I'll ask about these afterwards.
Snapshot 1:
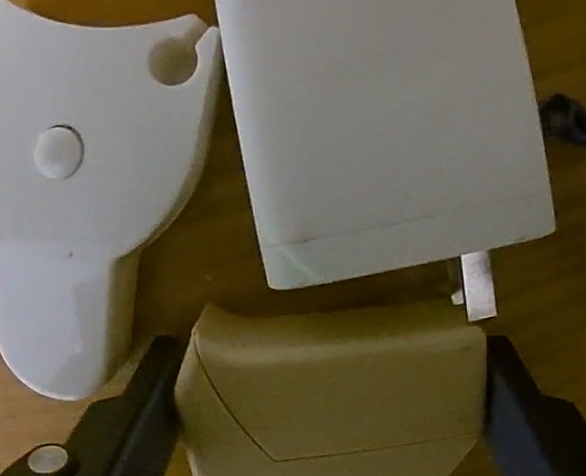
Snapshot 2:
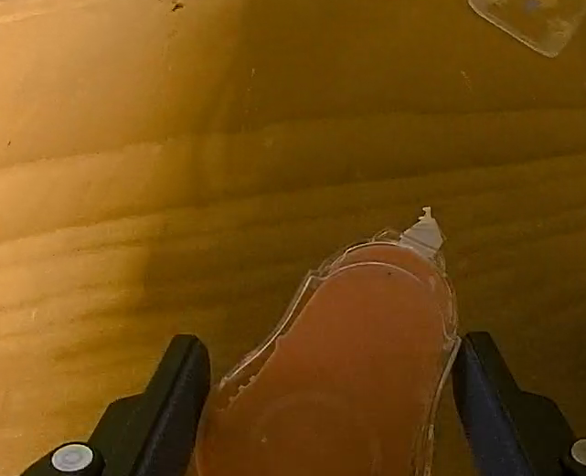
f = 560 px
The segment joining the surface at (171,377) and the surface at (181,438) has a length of 0.5 inches.
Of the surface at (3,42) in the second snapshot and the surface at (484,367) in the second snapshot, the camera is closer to the surface at (484,367) in the second snapshot.
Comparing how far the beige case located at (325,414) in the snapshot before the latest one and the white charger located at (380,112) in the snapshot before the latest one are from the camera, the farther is the beige case.
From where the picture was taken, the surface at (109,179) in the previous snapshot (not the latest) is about 3.9 inches away.
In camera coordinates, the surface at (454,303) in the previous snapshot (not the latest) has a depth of 4.3 inches.
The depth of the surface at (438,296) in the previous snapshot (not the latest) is 4.4 inches.
